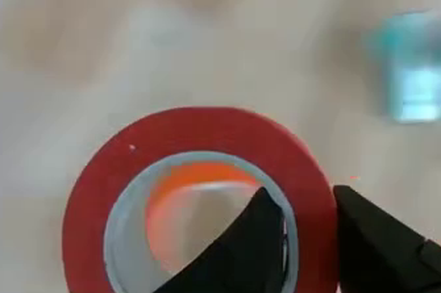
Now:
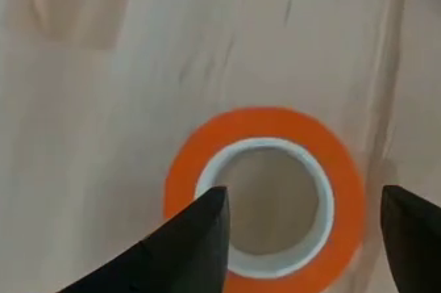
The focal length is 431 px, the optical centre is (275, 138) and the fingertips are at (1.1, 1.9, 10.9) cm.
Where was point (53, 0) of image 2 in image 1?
[40, 30]
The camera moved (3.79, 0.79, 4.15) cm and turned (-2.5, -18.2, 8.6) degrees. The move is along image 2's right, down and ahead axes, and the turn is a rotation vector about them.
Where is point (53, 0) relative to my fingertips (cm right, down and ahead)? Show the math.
In image 1: (40, 30)
Lens distortion: small
Without the rotation = (40, 30) rotated by (2.5, 18.2, -8.6) degrees = (181, 46)
Disparity in x = 181 - 53 = 128 px
Pixels from centre = 181 - 275 = -94 px
Depth = (focal length · move right - pixels from centre · move ahead) / disparity = (431 · 3.79 - (-94) · 4.15) / 128 = (1633.49 - (-390.1)) / 128 = 2023.59 / 128 = 15.8 cm
Right of the camera = (x - centre x) · depth / focal length = (53 - 275) · 15.8 / 431 = -8.1 cm
Down from the camera = (y - centre y) · depth / focal length = (0 - 138) · 15.8 / 431 = -5.1 cm
From the fingertips = (right, down, depth) - fingertips = (-8.1, -5.1, 15.8) - (1.1, 1.9, 10.9) = (-9.2, -7.0, 4.9) cm
Would closing now pinch that exact spot? no
